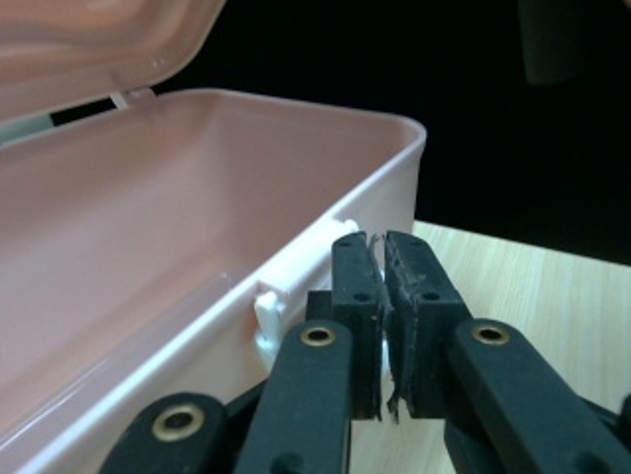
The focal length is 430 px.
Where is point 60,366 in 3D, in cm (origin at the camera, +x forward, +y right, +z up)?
(23.6, -13.6, -6.9)

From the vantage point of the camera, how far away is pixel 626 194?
0.494m

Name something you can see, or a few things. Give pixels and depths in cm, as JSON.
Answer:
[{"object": "white latch", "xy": [273, 307], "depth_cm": 9.9}]

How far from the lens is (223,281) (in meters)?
0.312

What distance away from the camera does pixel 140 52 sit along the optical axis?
0.248 m

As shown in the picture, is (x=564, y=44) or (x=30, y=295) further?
(x=30, y=295)

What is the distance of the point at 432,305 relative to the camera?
0.239 feet

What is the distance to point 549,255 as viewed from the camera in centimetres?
31.2

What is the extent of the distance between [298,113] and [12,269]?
15.5 cm

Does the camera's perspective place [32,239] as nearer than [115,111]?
Yes

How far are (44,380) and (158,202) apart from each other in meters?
0.111

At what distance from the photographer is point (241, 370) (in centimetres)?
9.3

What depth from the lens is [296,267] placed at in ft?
0.300

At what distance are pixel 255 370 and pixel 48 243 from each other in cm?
16.6

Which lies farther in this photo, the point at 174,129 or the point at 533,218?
the point at 533,218

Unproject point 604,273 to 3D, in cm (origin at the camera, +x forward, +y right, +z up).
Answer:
(29.1, 20.6, -2.6)

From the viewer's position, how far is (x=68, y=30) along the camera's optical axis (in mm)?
222

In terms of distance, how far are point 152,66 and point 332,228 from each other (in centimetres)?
20.3
